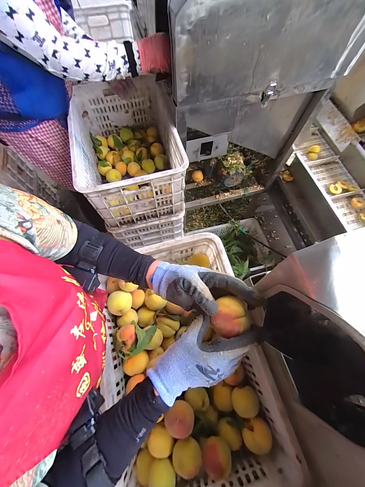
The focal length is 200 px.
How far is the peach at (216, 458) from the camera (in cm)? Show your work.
Endpoints: (214, 436), (219, 480)
True size: about 9.7 cm
Size in the image = sqrt((219 - 214)^2 + (480 - 436)^2) = 44 px
Distance from the camera = focal length * true size / size in the image = 200 * 9.7 / 44 = 44.1 cm
